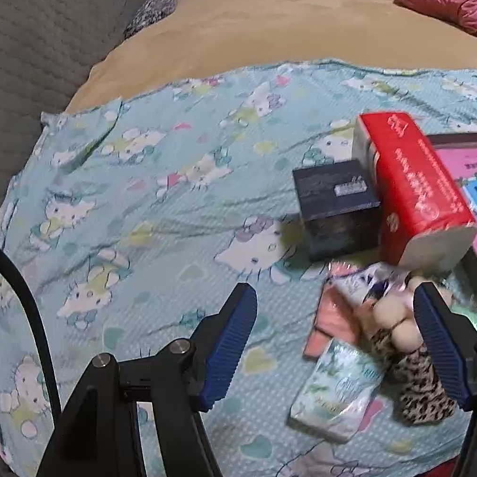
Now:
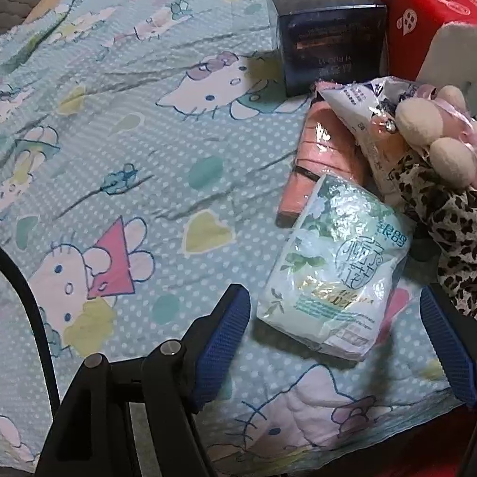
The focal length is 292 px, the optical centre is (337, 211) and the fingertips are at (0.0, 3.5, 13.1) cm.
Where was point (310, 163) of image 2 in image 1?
[324, 325]
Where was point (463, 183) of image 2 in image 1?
[410, 351]
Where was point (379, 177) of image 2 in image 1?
[367, 336]
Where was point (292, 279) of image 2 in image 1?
[311, 398]
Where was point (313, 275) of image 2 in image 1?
[323, 396]
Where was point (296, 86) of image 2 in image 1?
[317, 254]
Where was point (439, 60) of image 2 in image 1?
[413, 254]
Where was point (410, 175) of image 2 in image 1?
[382, 343]
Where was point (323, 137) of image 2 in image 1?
[333, 307]
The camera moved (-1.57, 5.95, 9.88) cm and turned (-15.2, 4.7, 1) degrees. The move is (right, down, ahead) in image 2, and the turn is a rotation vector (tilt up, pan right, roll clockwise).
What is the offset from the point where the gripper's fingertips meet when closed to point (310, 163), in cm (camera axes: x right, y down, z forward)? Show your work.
Same point in image 1: (324, 325)
Lens distortion: too large to triangulate
Depth by eye ≈ 15.9 cm
Right of the camera = (x − centre x) × depth / focal length = (310 − 337) × 15.9 / 292 = -1.5 cm
Down from the camera = (y − centre y) × depth / focal length = (163 − 211) × 15.9 / 292 = -2.6 cm
Offset = (right, down, depth) − fingertips = (-1.5, -2.6, 15.9) − (0.0, 3.5, 13.1) = (-1.5, -6.1, 2.8) cm
Between the fingers? no
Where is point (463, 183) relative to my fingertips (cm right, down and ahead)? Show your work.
Same point in image 1: (410, 351)
Lens distortion: significant, but it mostly cancels in the depth
Corrected for the turn = (410, 351) rotated by (15.2, -4.7, -1) degrees = (382, 262)
Disparity in x = 382 − 463 = -81 px
Pixels from centre = 382 − 337 = 45 px
Depth = (focal length × move right − pixels from centre × move ahead) / disparity = (292 × (-1.57) − 45 × 9.88) / (-81) = (-458.44 − 444.6) / (-81) = -903.04 / (-81) = 11.1 cm
Right of the camera ≈ 5.2 cm
Down from the camera ≈ -1.2 cm
Offset = (right, down, depth) − fingertips = (5.2, -1.2, 11.1) − (0.0, 3.5, 13.1) = (5.2, -4.7, -2.0) cm
Between the fingers? no
